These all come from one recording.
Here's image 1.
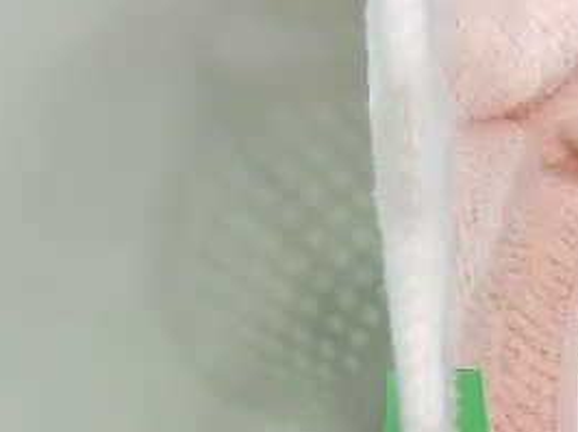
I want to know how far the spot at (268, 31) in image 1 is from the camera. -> 20.0 in
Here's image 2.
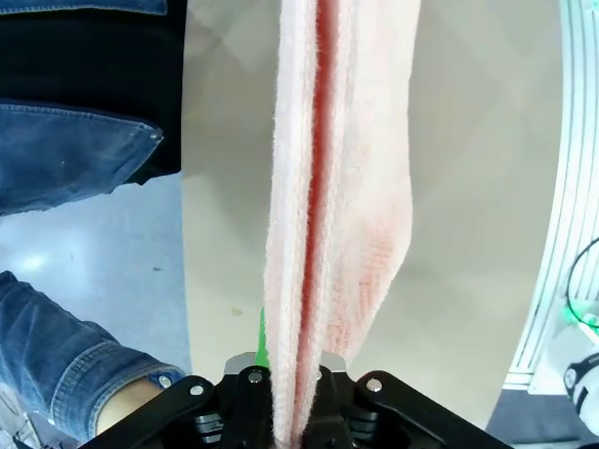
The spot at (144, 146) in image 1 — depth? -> 20.3 in
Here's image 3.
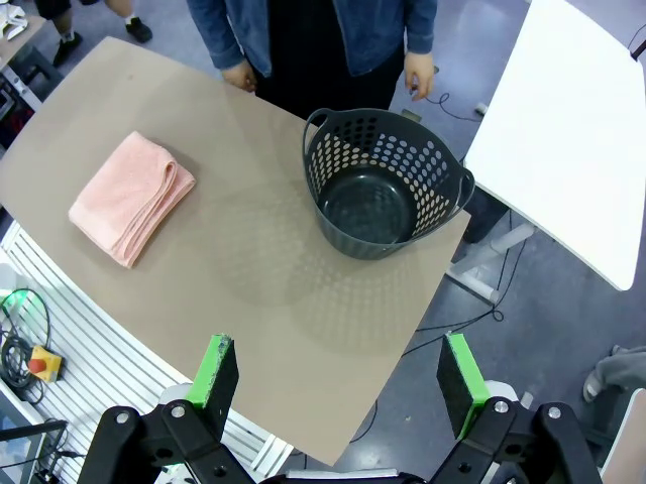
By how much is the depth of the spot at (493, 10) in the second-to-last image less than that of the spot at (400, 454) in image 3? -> 40.6 in
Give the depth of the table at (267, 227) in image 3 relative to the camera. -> 28.9 in
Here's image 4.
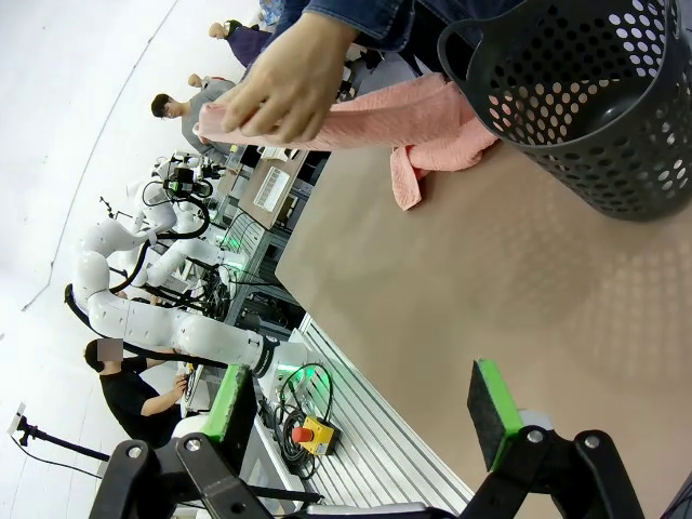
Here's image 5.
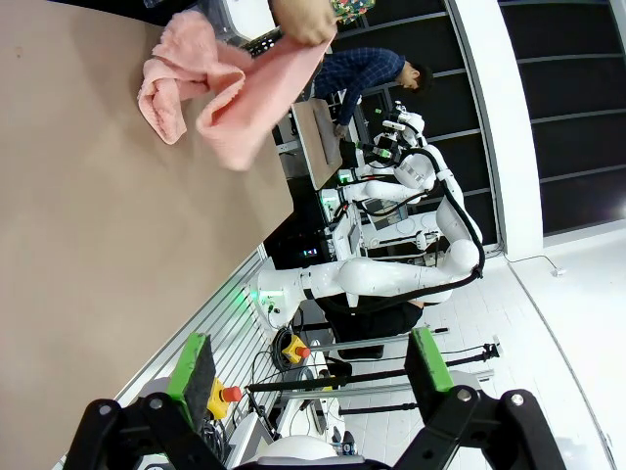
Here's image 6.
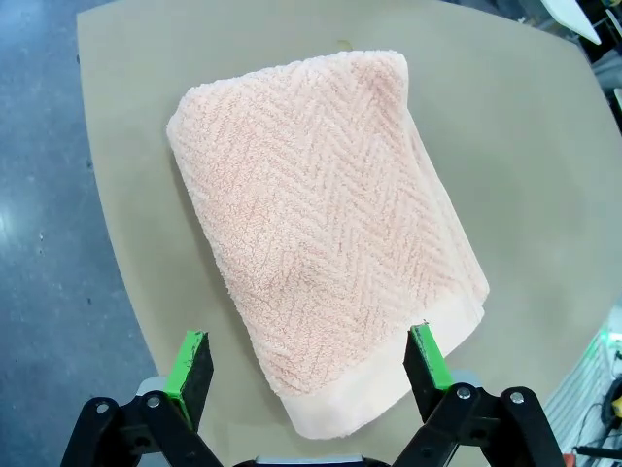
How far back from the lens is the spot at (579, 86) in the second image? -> 20.9 in
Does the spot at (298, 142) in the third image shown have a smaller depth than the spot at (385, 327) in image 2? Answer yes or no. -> no
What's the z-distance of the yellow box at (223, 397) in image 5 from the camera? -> 29.6 in
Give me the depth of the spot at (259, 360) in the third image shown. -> 26.2 in
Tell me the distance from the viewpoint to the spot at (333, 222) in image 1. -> 21.7 in
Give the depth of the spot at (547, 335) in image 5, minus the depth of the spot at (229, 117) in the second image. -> 77.5 in
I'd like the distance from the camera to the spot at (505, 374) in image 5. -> 93.2 in
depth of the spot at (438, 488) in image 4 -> 24.1 in
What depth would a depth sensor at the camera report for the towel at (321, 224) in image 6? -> 8.6 in
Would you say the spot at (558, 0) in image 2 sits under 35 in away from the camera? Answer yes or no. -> yes
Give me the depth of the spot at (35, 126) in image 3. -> 30.9 in
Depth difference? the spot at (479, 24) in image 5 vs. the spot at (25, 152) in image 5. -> 129.2 in
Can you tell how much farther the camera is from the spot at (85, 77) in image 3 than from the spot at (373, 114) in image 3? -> 9.3 in
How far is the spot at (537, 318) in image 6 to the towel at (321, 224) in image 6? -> 13.7 in
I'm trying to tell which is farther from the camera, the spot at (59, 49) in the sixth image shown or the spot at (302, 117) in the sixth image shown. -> the spot at (59, 49) in the sixth image shown
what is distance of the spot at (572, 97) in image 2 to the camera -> 21.3 in
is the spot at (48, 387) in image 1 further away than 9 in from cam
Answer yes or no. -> yes
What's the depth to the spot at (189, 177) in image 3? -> 28.6 in
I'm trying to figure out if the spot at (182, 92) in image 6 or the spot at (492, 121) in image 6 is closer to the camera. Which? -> the spot at (182, 92) in image 6
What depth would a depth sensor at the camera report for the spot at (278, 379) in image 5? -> 46.5 in
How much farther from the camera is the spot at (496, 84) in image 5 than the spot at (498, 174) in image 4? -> 126.4 in
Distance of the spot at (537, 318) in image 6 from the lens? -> 15.0 in
